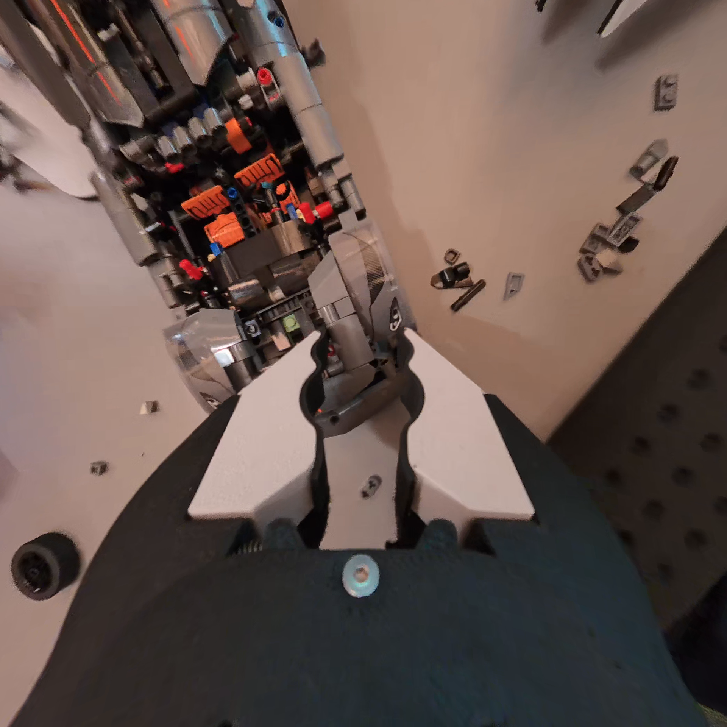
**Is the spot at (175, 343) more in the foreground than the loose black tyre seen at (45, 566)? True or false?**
True.

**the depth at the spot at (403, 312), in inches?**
5.9 in.

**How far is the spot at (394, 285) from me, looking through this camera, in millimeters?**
144 mm.

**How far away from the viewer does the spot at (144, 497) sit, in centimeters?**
6.5 cm.

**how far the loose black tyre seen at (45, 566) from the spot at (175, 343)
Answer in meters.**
0.211 m.

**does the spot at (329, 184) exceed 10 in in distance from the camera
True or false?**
False.

